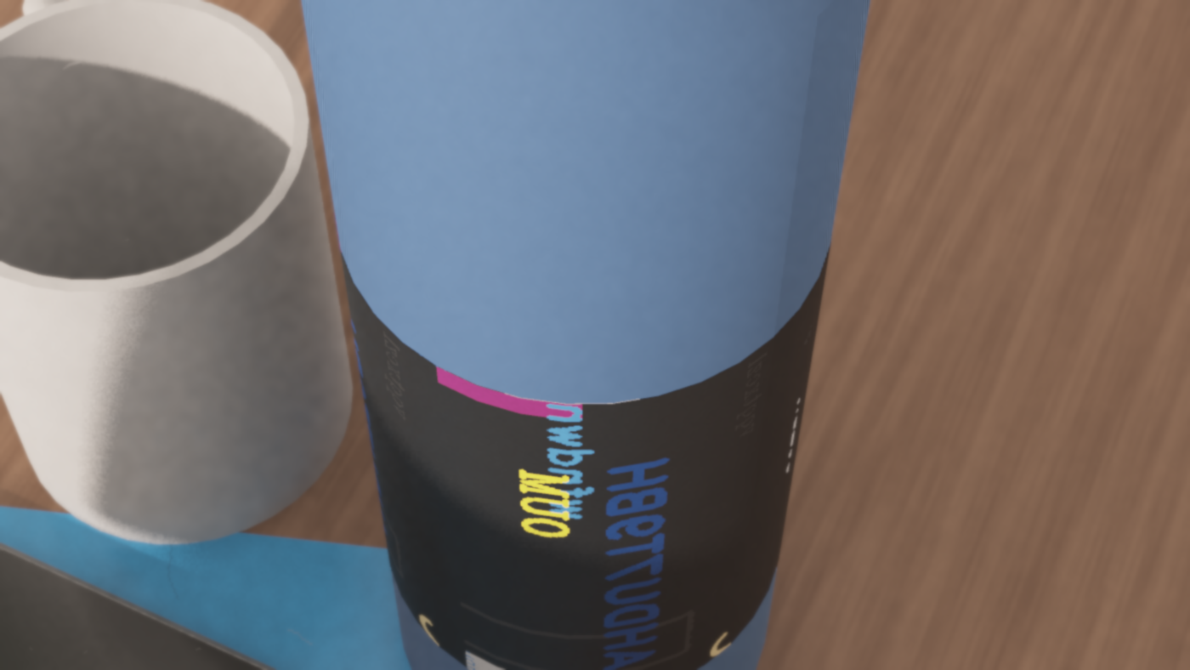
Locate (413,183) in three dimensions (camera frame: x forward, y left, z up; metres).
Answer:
(0.306, 0.027, 0.022)

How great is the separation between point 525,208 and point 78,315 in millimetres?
156

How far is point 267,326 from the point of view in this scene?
45.1 centimetres

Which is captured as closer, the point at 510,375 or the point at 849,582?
the point at 510,375

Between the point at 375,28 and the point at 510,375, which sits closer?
the point at 375,28

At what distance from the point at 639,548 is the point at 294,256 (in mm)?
111

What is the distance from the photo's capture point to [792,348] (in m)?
0.361

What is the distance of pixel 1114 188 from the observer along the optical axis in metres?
0.566

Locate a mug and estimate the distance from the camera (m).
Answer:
(194,343), 0.438 m

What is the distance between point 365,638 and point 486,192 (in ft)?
0.699

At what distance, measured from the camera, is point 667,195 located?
29.8 centimetres

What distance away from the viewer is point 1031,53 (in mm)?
594

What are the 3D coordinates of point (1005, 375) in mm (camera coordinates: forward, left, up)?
(531, -105, -10)

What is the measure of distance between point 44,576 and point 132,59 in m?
0.123

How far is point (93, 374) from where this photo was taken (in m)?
0.441

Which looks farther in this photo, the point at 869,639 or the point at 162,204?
the point at 162,204

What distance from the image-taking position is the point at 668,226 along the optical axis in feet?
0.999

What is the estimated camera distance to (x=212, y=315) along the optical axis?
1.424 feet
